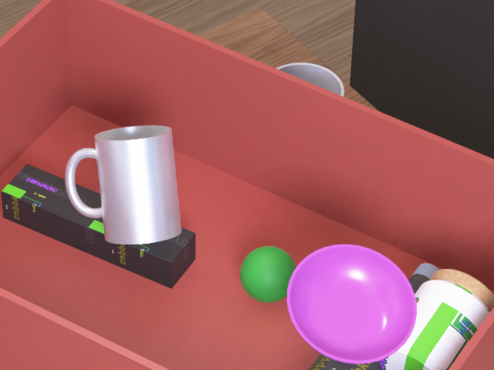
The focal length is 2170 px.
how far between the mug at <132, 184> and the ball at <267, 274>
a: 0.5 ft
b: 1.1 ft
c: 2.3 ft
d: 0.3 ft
a
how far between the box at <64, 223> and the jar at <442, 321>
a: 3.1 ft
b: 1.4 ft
b
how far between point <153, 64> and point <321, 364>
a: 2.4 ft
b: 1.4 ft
b
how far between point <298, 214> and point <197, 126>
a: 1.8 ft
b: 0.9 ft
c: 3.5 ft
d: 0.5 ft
d
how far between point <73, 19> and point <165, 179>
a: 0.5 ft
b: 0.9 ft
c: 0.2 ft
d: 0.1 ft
b
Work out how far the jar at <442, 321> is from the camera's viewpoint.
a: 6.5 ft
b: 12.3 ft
a
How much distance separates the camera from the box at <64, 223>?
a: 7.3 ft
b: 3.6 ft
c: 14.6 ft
a
